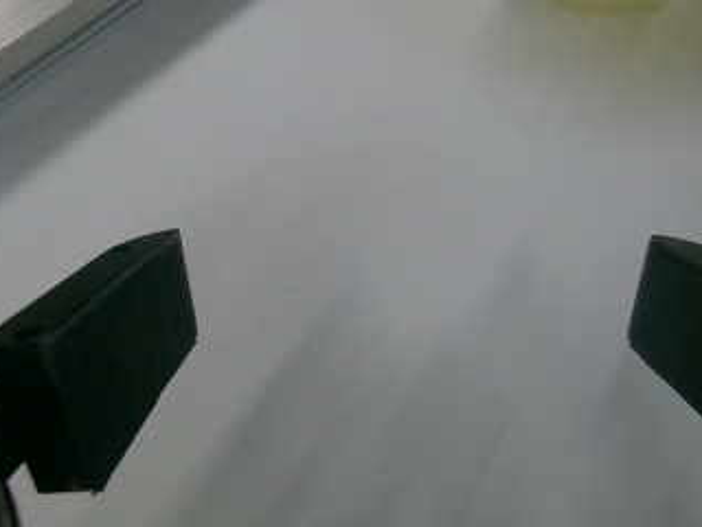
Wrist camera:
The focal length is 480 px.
(1) Between the surface at x=20, y=317 and the surface at x=466, y=369, how far is it (m)? Leave out the unit.
Solution: 0.10
(2) What is the distance between the camera and the surface at x=264, y=286 (m)? Leave out the unit.
Solution: 0.14
(3) How much extra distance from the camera does the surface at x=163, y=433 have compared with the surface at x=20, y=317 (m)? Leave out the unit.
Solution: 0.06
